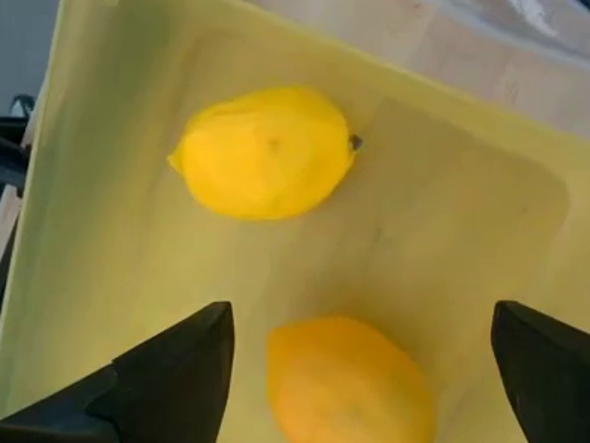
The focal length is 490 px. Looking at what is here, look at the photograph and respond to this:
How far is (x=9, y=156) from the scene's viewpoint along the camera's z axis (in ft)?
0.716

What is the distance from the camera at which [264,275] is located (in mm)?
223

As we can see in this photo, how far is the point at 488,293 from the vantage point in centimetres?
19.5

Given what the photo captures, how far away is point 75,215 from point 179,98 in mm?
64

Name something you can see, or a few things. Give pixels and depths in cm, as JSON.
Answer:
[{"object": "yellow basket", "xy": [511, 224], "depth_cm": 18.8}]

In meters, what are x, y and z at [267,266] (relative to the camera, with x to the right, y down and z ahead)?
(-0.012, 0.021, 0.221)

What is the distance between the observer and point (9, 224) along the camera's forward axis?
0.249 metres

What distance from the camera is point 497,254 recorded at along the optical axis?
19.1cm

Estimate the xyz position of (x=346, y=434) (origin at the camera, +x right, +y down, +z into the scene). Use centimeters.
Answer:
(1.8, 7.5, 16.8)

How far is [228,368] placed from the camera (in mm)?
101

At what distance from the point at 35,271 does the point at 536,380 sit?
0.190 meters

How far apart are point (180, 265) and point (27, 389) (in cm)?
9.7

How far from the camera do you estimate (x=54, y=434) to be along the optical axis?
0.048 meters

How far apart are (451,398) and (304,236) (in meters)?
0.097

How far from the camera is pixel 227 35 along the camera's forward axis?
20.1 centimetres

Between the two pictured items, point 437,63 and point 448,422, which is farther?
point 448,422
